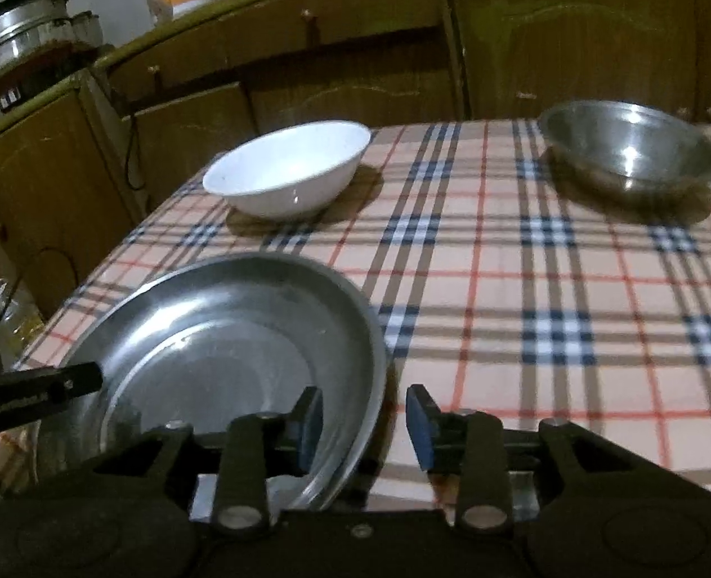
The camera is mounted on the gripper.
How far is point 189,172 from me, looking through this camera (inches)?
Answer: 33.4 inches
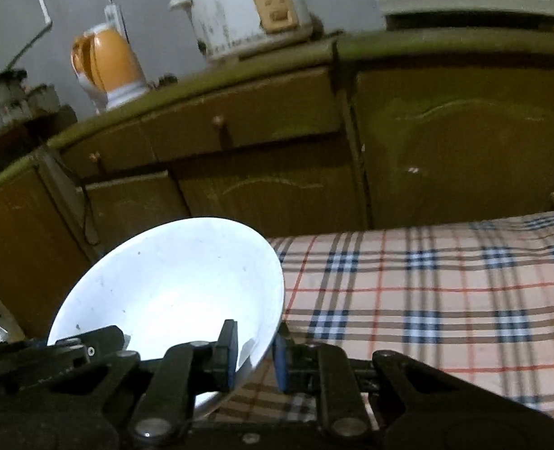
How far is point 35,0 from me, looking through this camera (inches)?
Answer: 37.8 inches
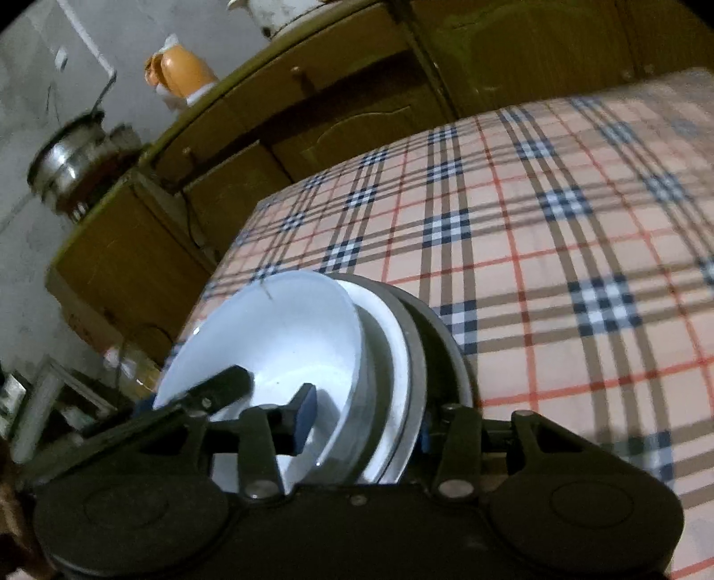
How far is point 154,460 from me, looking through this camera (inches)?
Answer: 2.3 inches
